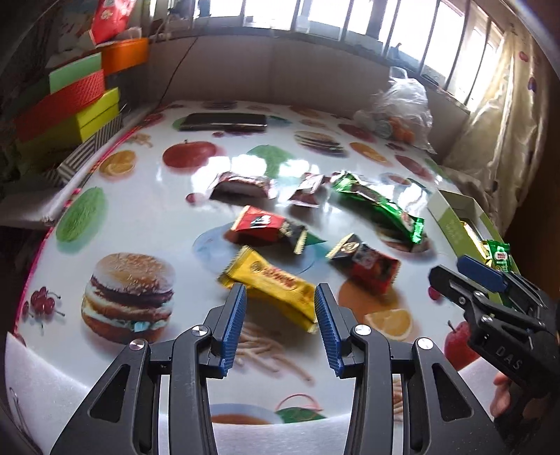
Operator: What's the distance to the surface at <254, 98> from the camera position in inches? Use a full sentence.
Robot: The surface at <254, 98> is at a depth of 19.6 inches.
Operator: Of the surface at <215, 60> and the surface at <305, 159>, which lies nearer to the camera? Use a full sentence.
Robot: Of the surface at <215, 60> and the surface at <305, 159>, the lower depth value goes to the surface at <305, 159>.
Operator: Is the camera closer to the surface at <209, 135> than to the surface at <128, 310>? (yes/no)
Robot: no
